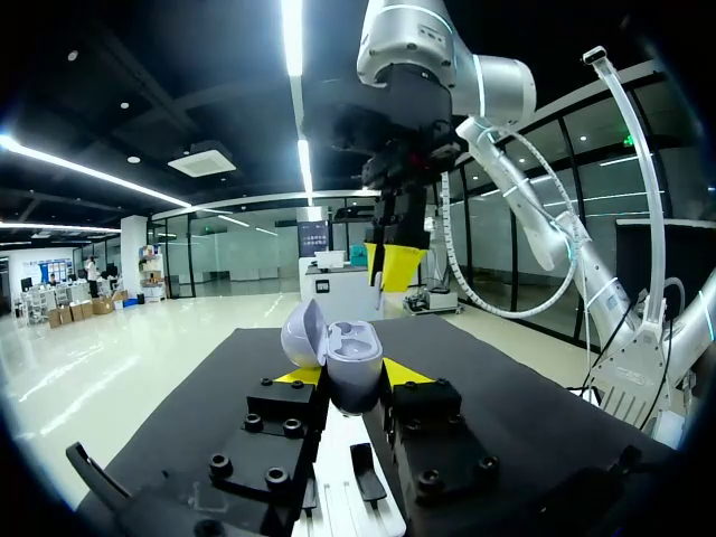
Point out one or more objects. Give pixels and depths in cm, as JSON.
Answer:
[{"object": "case", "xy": [341, 356], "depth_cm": 8.8}]

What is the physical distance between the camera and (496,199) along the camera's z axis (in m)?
2.811

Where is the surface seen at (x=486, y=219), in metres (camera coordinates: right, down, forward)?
(1.819, -0.769, 3.050)

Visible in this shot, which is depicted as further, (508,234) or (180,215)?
(180,215)

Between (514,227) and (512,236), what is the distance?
0.118 m

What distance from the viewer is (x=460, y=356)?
458 millimetres

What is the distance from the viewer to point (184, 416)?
236 mm

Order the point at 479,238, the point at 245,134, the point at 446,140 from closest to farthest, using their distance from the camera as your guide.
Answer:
1. the point at 446,140
2. the point at 245,134
3. the point at 479,238

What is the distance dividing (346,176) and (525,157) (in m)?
3.265

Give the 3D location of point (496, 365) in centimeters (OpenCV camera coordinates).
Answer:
(26.9, 18.6, 39.0)

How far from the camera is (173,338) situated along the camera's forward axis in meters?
2.143

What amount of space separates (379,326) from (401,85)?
0.678 m

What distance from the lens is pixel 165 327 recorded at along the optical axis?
8.216ft

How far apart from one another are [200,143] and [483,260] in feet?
14.309

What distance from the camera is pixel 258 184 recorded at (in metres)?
4.116

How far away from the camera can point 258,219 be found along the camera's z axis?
15.362 ft

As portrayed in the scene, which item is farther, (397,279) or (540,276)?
(540,276)

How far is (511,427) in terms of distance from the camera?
208 mm
